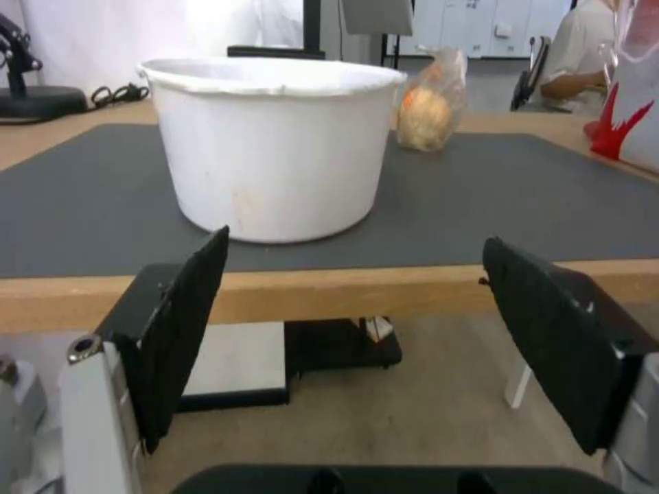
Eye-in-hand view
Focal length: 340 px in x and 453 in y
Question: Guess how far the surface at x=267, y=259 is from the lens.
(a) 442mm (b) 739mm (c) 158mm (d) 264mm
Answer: d

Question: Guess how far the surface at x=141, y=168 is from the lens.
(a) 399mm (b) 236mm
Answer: a

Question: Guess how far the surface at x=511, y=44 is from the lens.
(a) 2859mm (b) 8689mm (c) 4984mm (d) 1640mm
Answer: a

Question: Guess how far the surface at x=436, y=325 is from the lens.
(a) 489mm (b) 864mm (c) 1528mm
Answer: c

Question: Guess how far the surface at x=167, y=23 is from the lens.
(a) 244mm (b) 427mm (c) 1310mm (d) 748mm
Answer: d

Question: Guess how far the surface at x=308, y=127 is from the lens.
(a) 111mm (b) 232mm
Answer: b

